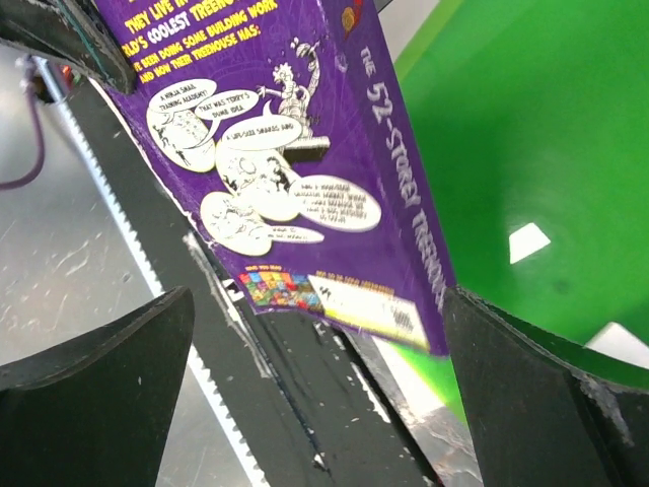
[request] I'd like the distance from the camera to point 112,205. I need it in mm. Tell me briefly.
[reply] The camera sees point 112,205 at a depth of 403mm.
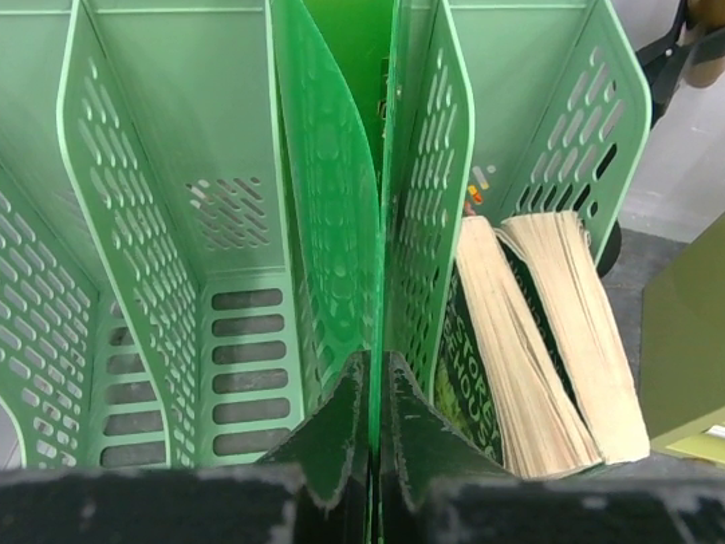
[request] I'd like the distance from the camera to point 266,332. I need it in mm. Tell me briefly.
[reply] The camera sees point 266,332 at a depth of 473mm.
